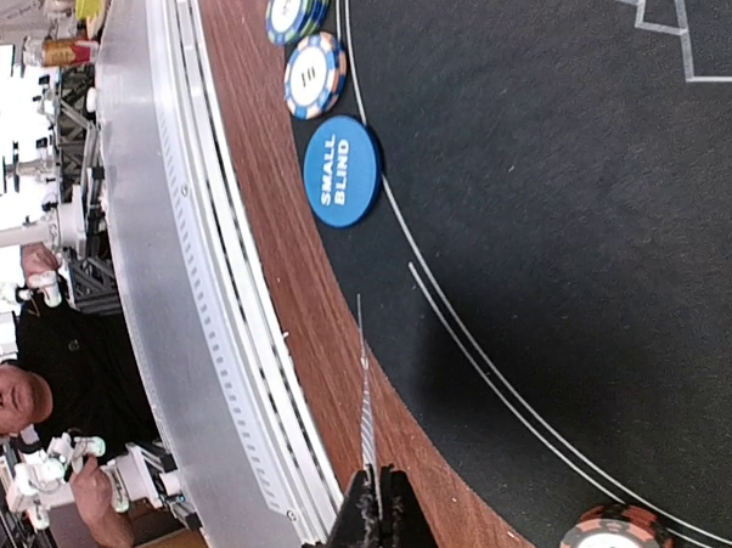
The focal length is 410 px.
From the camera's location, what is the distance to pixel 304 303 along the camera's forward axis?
0.729 ft

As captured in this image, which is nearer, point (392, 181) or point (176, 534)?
point (392, 181)

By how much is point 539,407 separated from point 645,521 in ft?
0.185

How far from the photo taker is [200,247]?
1.019 feet

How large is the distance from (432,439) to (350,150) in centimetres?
12.8

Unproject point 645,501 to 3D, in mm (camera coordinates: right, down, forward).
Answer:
(91, 75, 100)

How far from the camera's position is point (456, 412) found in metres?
0.154

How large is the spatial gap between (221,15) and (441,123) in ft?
0.732

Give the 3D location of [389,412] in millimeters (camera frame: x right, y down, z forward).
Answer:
(11, 65, 187)

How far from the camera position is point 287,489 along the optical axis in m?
0.275

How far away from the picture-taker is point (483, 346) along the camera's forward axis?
14.1 cm

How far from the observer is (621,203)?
9.8 centimetres

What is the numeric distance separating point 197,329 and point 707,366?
364 millimetres

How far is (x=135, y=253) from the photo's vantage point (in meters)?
0.510

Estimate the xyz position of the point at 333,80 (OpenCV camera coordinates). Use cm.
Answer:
(-1.4, -8.3, 16.4)

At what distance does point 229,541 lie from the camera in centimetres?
47.0

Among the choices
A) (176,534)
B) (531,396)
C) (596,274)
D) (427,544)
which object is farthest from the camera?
(176,534)

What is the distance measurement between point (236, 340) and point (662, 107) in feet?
0.927

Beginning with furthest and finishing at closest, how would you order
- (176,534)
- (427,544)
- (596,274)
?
(176,534), (596,274), (427,544)

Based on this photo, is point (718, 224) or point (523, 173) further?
point (523, 173)

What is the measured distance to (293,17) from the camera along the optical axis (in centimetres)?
17.1

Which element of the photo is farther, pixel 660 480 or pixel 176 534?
pixel 176 534

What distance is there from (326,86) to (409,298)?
9.8cm
